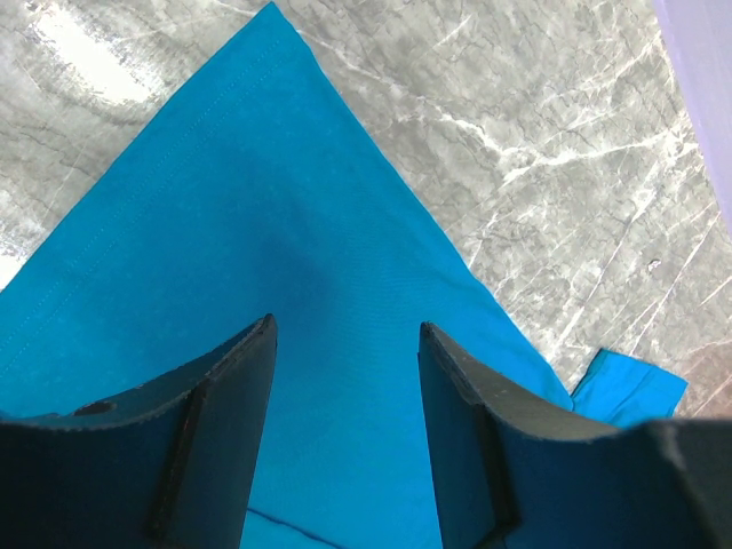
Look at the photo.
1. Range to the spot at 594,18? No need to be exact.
28 cm
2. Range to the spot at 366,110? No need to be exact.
23 cm
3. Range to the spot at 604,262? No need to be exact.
35 cm
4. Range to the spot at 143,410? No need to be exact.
7 cm
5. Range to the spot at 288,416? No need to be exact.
26 cm
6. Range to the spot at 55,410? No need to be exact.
20 cm
